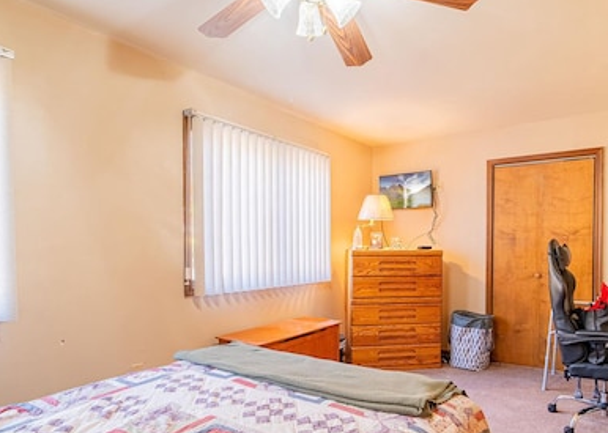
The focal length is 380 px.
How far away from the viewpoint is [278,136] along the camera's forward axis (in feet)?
11.3

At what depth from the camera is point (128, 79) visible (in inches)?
101

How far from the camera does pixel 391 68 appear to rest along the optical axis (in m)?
2.53

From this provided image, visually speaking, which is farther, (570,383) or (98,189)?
(570,383)

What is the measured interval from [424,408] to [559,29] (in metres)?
2.08

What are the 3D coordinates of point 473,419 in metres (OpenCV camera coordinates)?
(0.60, 0.72, 1.19)

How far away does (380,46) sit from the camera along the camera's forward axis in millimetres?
2261

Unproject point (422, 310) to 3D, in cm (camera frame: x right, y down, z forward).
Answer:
(121, 95, 353)

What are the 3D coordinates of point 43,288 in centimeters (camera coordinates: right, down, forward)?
(-128, 39, 216)

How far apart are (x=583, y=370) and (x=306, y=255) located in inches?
94.1

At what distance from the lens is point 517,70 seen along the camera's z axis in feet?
7.93

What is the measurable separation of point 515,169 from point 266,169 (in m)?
2.43

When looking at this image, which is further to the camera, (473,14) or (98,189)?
(98,189)

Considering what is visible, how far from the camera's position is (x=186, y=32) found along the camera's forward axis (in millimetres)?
2347

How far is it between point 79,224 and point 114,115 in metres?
0.66

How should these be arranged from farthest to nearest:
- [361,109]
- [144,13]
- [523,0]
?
[361,109] > [144,13] > [523,0]

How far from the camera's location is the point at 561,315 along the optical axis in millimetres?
2105

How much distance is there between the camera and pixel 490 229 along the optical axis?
365cm

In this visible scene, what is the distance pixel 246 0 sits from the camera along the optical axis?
5.19 feet

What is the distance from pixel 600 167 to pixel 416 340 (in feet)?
7.67

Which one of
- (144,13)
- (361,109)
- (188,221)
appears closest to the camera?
(144,13)

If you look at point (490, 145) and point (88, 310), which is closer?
point (88, 310)

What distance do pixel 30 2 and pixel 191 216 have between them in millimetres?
1319
